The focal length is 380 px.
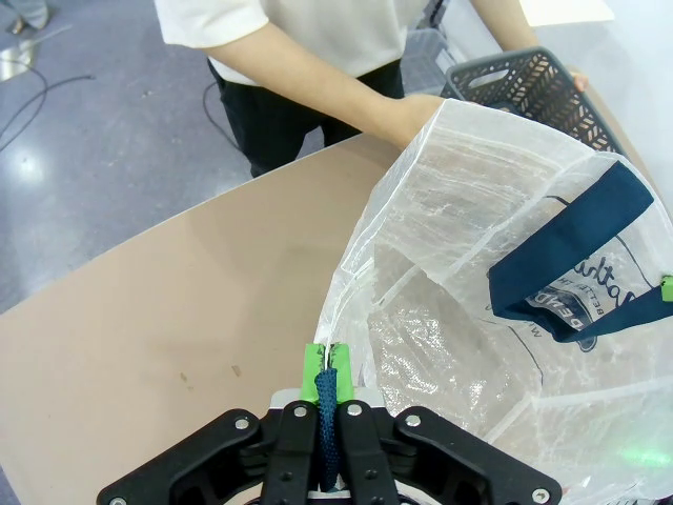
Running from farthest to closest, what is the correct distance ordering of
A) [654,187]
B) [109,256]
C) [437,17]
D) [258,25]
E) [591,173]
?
[437,17] → [654,187] → [109,256] → [258,25] → [591,173]

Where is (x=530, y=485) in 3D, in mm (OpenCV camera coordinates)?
(45, 50, 66)

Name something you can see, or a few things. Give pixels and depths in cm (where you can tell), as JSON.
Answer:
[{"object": "bag", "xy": [472, 263]}, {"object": "forearm", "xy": [337, 94], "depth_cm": 37.5}, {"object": "basket", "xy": [531, 85], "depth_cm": 40.9}]

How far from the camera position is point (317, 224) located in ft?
1.458

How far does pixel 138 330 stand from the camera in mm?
385

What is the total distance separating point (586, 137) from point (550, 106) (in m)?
0.062

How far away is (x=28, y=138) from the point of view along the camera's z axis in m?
1.313

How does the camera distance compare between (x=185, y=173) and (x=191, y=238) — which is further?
(x=185, y=173)

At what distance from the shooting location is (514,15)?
1.363 ft

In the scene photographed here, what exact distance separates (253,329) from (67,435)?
26.7 cm

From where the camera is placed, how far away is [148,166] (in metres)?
1.354

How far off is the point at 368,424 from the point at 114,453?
1.293ft

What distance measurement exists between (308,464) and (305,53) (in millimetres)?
396

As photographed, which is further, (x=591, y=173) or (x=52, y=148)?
(x=52, y=148)

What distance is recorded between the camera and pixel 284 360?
0.399 metres

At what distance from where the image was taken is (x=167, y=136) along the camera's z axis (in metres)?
1.397

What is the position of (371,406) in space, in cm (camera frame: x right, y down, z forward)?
(1.3, 4.3, 10.7)

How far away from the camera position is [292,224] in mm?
441
